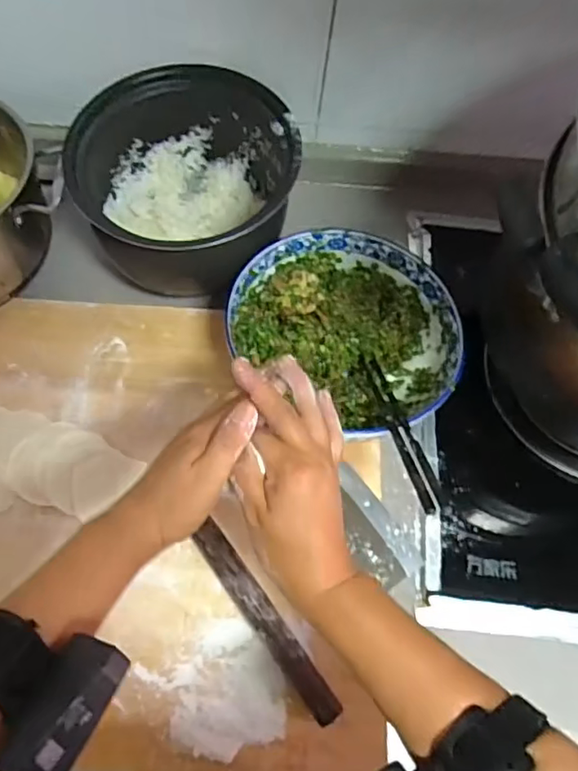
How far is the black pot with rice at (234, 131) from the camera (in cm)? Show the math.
Edges: (63, 173), (299, 173)
Physical size ~ 26.1 cm
Apparent size = 299 - 63 = 236 px
Focal length ~ 560 px
Distance from the camera = focal length * physical size / apparent size = 560 * 26.1 / 236 = 61.9 cm
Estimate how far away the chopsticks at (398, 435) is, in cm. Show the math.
Edges: (367, 356), (437, 514)
Physical size ~ 15.3 cm
Apparent size = sqrt((437 - 367)**2 + (514 - 356)**2) = 173 px
Distance from the camera = focal length * physical size / apparent size = 560 * 15.3 / 173 = 49.5 cm
